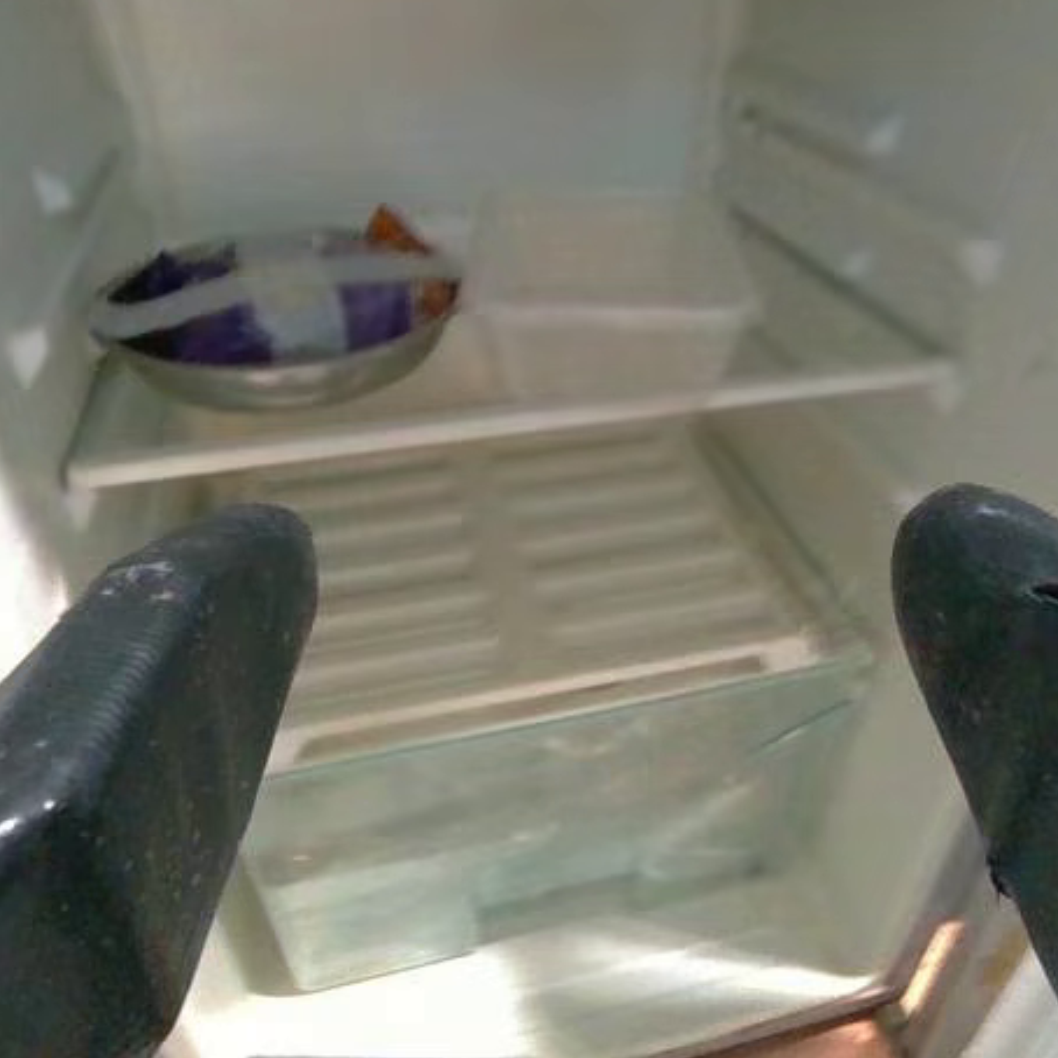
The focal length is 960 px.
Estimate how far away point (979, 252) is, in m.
0.403
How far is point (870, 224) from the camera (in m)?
0.471
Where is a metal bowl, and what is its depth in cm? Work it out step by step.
Pixel: (290, 383)
Edges: (148, 380), (424, 357)
Span in the image = √((424 − 148)² + (380 − 357)²) = 277 px
Real span ≈ 11.0 cm
Depth = focal length × real span ÷ span in the image = 960 × 11.0 ÷ 277 = 38.1 cm
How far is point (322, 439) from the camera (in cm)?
37.0
